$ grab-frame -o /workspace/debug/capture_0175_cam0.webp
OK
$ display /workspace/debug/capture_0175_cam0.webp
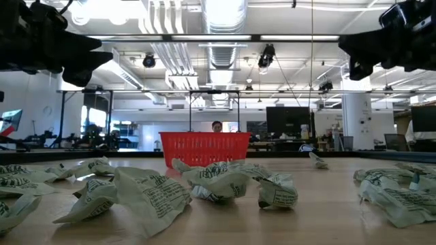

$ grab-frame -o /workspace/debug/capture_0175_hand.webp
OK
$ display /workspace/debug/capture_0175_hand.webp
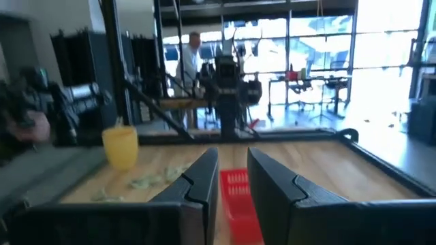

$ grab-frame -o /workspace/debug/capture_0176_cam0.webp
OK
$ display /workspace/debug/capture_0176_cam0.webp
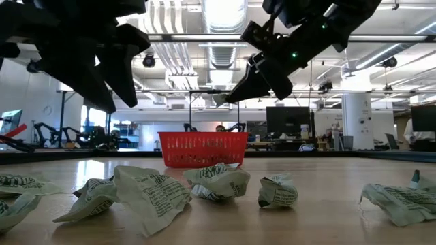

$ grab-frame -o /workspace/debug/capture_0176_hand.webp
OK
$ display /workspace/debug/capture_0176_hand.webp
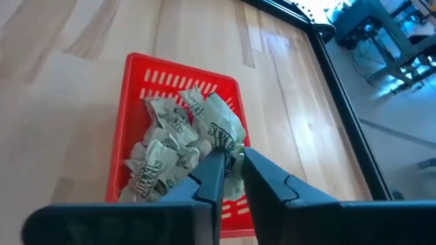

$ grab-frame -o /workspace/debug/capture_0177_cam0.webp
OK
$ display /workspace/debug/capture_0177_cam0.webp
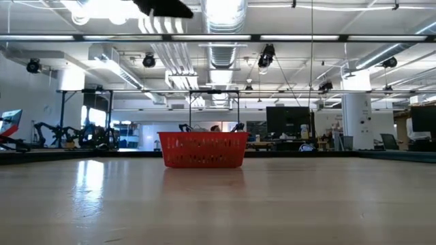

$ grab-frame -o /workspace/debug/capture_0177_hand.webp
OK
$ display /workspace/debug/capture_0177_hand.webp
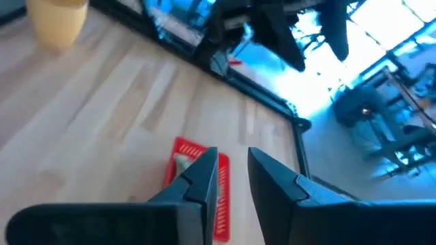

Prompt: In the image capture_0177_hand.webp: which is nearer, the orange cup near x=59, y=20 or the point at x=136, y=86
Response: orange cup near x=59, y=20

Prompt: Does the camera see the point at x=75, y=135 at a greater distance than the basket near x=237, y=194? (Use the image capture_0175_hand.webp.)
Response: yes

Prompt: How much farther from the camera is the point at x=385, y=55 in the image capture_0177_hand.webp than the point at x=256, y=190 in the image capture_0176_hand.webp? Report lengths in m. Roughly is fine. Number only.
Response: 3.3

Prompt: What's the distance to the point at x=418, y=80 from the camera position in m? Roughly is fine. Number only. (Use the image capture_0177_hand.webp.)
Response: 3.1

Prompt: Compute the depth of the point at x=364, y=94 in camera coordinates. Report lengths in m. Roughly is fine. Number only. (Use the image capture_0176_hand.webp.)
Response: 2.5

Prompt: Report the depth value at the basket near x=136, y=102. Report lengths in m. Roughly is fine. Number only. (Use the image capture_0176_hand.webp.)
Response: 0.2

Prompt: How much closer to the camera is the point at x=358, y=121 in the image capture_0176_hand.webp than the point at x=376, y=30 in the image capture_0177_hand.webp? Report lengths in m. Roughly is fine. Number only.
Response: 3.1

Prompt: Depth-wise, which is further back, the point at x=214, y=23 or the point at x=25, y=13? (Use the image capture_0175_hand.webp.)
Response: point at x=214, y=23

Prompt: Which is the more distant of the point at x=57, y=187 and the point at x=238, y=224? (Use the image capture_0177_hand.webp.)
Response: point at x=238, y=224

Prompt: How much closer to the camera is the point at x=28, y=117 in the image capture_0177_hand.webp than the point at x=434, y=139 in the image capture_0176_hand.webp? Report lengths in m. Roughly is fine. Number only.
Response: 2.3

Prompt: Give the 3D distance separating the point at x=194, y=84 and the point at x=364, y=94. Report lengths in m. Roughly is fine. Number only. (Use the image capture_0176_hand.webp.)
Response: 2.8

